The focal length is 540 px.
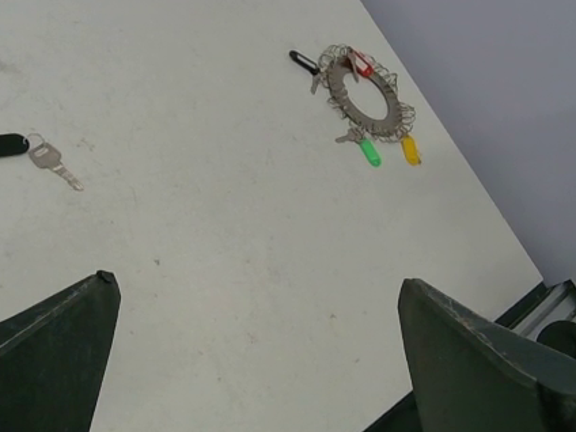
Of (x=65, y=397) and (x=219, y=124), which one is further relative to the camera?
(x=219, y=124)

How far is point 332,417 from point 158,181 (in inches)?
10.74

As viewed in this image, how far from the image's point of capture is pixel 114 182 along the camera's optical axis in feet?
1.562

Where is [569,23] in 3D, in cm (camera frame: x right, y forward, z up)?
(39.3, 75.5, 26.8)

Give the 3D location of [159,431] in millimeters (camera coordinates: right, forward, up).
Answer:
(-97, 396, -162)

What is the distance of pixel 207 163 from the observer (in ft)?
1.799

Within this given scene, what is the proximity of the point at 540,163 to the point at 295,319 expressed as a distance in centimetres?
52.1

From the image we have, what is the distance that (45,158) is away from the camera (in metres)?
0.449

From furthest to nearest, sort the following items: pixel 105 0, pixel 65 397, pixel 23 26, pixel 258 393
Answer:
pixel 105 0 → pixel 23 26 → pixel 258 393 → pixel 65 397

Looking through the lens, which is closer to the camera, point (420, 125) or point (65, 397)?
point (65, 397)

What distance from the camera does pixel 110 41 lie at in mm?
553

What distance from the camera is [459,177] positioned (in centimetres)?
81.3

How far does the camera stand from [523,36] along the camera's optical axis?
0.799m

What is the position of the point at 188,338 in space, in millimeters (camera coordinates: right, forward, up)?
(-84, 445, -103)

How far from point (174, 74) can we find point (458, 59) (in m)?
0.504

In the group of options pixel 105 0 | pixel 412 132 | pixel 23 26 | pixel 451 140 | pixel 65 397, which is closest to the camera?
pixel 65 397

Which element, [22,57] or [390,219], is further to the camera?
[390,219]

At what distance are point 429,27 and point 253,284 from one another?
60.4 cm

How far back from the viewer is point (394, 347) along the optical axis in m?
0.572

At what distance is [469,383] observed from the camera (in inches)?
3.77

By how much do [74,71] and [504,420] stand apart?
519 millimetres

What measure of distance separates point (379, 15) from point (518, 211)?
41.4 cm

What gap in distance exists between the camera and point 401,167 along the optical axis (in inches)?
29.10
